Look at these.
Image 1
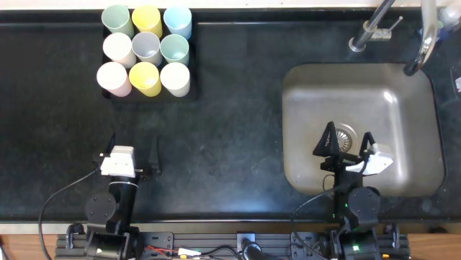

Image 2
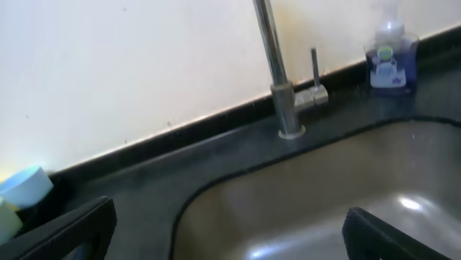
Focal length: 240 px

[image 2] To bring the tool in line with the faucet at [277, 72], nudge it right.
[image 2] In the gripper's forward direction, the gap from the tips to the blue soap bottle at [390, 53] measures 34.9 centimeters.
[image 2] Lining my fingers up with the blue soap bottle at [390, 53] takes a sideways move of 26.9 centimeters to the right.
